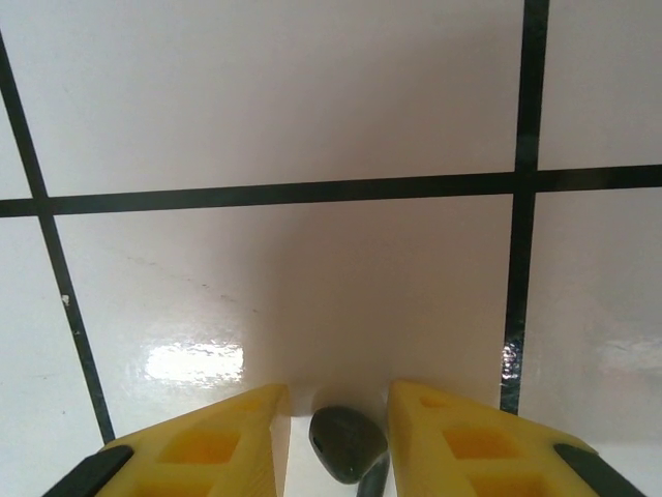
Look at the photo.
[INFO] gripper opening for the black bud at (347, 440): 1.7 centimeters
[INFO] Distance (the black bud at (347, 440), the table at (310, 104)): 6.9 centimeters
